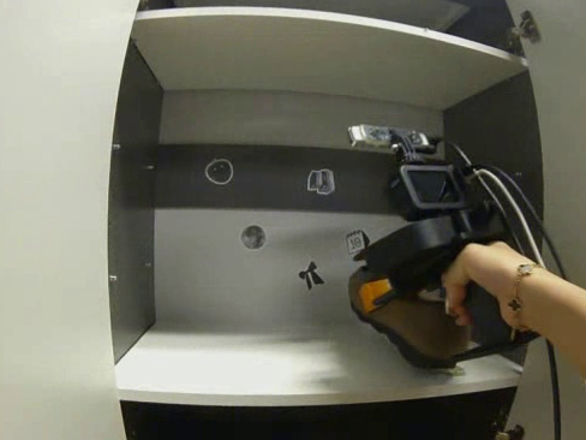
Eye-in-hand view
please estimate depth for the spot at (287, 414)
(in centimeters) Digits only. 56.6
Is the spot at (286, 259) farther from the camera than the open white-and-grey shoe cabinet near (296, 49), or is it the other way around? spot at (286, 259)
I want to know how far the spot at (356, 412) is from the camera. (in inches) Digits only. 22.6
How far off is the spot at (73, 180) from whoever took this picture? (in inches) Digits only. 10.1
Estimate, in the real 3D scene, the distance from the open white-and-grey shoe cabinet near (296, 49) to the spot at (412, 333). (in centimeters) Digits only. 42.9
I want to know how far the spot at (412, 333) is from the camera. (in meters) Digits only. 0.373
